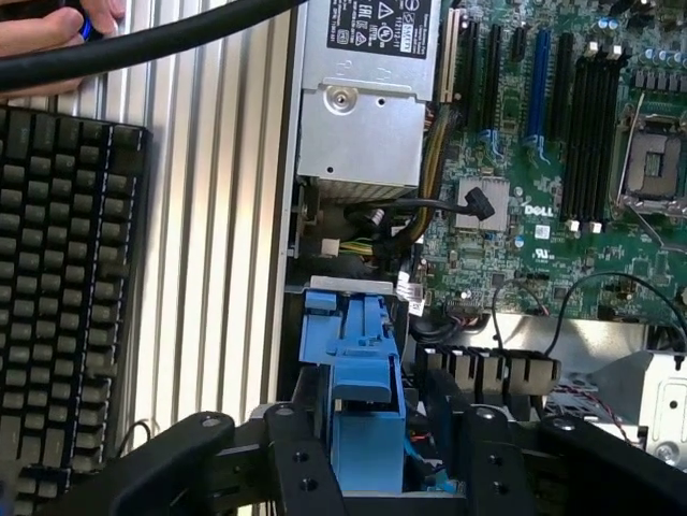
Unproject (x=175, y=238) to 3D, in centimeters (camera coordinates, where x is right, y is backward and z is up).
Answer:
(-15.1, -37.8, 2.2)

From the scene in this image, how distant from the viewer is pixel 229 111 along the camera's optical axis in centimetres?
37.2

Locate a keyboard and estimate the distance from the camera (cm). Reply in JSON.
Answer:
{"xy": [66, 289], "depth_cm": 34.1}

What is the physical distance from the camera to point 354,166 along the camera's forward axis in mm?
215

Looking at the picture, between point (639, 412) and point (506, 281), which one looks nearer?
point (639, 412)

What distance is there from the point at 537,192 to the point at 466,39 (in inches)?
5.74

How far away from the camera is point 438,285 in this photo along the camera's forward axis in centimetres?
37.4

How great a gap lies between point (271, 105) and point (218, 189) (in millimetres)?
88

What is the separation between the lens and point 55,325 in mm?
342

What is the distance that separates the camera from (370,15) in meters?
0.21

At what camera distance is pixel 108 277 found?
1.139 feet

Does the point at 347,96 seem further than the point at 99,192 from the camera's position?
No

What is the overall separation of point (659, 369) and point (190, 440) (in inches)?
13.36

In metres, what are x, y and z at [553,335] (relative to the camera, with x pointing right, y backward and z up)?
(0.196, -0.391, -0.068)

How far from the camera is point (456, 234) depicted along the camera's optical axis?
1.219ft

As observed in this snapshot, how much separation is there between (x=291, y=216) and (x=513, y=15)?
0.28 metres

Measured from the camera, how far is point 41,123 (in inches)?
13.17

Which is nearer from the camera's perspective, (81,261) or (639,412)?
(639,412)
